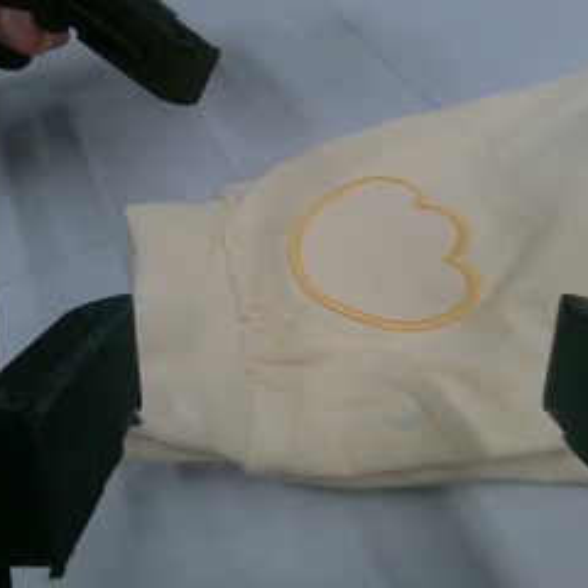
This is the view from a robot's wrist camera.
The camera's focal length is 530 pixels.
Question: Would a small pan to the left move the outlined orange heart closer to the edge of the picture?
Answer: yes

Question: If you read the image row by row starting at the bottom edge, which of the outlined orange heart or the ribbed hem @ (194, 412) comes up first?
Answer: the ribbed hem

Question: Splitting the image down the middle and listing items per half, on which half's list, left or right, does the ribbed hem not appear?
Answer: right

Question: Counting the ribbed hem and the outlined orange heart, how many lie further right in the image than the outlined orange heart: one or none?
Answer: none

